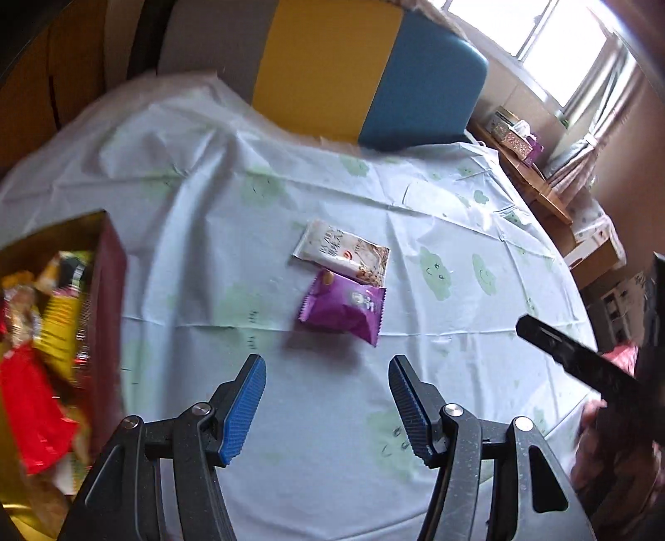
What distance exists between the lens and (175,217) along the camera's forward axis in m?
0.202

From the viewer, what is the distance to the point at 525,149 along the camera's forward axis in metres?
0.748

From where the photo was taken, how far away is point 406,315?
0.232 m

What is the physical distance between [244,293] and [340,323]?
7.7 centimetres

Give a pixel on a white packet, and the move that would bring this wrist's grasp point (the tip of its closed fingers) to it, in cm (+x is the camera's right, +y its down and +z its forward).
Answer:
(342,254), offset (1.5, -6.7, 9.7)

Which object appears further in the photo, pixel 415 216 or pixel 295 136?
pixel 295 136

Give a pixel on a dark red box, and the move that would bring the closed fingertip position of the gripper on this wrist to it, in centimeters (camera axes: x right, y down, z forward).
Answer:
(108, 316), offset (-14.5, -1.8, -0.6)

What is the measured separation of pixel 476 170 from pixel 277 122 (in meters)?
0.653

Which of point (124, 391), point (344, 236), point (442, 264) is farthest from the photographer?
point (442, 264)

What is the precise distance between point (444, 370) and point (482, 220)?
0.304 metres

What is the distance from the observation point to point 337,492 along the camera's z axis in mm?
139

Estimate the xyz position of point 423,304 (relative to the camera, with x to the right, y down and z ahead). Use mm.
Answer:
(99, 14, 247)

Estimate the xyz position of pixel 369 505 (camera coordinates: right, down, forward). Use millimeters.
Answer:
(32, 159, 139)

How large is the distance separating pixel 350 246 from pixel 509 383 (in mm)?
247

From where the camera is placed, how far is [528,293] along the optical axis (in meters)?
0.330

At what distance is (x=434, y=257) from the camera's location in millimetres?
287

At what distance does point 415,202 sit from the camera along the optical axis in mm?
329

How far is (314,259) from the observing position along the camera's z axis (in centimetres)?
22.1

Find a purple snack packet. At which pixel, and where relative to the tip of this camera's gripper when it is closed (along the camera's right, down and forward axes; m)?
(342, 308), offset (0.012, -0.022, 0.051)

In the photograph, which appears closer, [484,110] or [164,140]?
[164,140]
